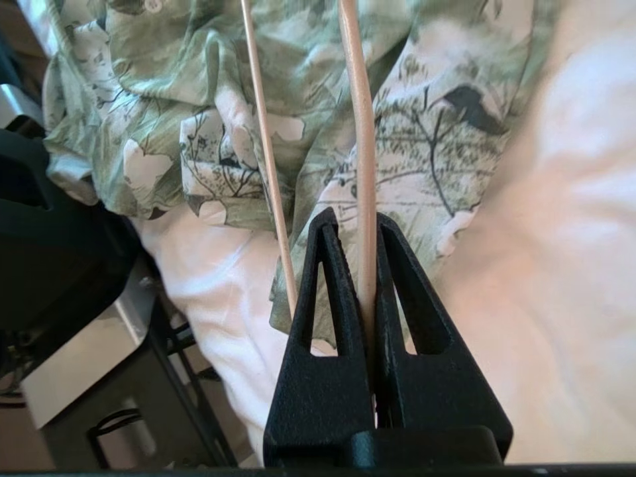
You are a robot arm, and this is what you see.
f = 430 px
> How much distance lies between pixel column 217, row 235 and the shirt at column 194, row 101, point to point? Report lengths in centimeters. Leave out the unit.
10.1
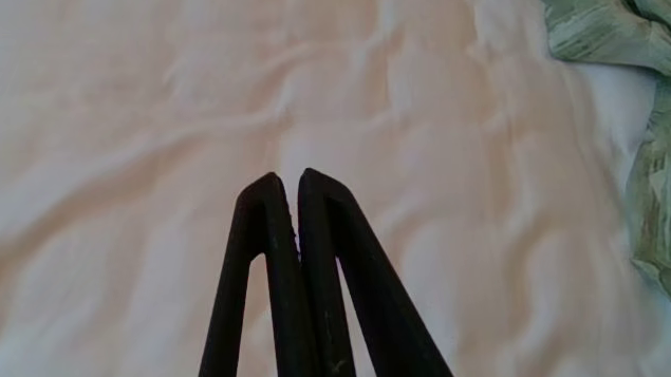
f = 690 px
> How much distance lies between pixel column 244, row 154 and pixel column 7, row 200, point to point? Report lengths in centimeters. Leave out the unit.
12.7
